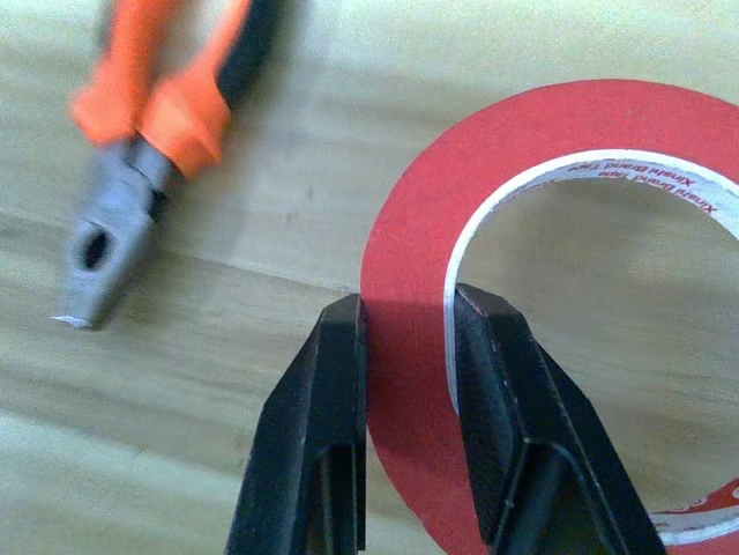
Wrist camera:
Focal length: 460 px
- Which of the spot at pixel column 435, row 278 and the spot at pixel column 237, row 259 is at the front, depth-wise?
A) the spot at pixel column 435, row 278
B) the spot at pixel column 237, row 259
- A
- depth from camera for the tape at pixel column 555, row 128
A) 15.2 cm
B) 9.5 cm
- B
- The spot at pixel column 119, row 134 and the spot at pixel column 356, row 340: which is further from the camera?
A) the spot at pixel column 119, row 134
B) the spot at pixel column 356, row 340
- A
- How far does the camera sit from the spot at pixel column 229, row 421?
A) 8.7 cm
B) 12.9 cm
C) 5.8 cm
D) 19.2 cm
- B
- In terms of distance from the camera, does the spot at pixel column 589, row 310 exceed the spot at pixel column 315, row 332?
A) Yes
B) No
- A
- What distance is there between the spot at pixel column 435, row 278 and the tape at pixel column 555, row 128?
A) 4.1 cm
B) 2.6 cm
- A
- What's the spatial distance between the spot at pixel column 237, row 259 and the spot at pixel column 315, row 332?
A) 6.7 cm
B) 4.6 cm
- A
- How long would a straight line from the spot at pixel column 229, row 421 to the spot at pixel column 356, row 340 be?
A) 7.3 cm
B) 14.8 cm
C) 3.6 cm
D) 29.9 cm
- A
